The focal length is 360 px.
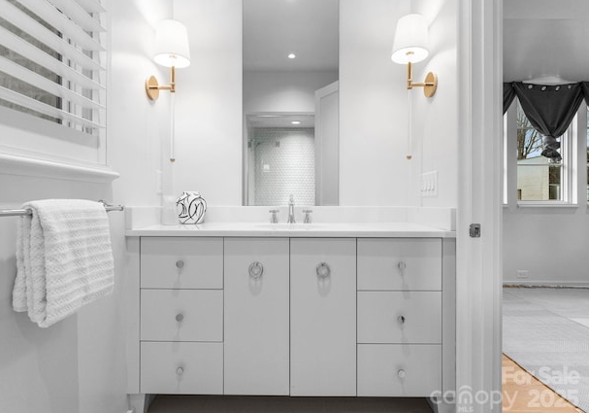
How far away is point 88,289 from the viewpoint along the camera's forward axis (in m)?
1.02

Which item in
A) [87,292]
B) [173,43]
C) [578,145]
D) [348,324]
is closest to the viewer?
[87,292]

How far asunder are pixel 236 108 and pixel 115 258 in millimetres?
1067

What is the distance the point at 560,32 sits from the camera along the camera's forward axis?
297 centimetres

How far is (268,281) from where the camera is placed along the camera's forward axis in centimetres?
150

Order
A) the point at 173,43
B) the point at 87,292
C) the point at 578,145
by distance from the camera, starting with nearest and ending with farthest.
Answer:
the point at 87,292, the point at 173,43, the point at 578,145

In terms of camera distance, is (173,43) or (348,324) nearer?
(348,324)

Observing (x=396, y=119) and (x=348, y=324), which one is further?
(x=396, y=119)

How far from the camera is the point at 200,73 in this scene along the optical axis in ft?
6.73

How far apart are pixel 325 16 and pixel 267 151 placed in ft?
2.75

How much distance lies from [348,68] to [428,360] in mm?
1545

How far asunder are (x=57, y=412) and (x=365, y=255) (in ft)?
3.87

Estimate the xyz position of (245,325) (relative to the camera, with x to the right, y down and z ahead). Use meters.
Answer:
(-0.20, 0.49, 1.50)

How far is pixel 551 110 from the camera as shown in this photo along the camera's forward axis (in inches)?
164

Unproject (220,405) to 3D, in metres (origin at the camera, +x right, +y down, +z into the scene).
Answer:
(-0.34, 0.92, 1.68)

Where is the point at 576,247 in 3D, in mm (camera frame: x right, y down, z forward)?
(3312, 478, 4282)

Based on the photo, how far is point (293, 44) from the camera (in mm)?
2063

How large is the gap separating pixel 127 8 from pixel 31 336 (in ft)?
4.38

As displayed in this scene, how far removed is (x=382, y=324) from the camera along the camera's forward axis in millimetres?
1497

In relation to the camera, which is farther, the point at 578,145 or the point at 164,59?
the point at 578,145

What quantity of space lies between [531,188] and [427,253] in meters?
3.74

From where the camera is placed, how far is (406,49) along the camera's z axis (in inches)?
71.0

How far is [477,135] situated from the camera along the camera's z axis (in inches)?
51.8
